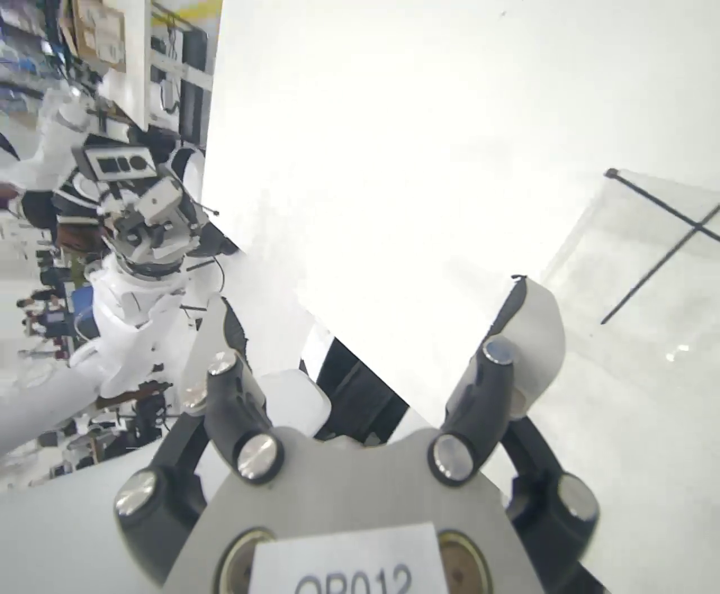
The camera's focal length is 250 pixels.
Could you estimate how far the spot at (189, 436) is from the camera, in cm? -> 7.2 cm
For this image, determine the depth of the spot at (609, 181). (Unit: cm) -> 17.6 cm
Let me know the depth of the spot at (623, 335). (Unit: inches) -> 7.0 in
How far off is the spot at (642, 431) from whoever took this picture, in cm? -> 17.4 cm
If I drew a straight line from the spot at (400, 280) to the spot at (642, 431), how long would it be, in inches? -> 8.8 in
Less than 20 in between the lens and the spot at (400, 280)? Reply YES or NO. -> YES
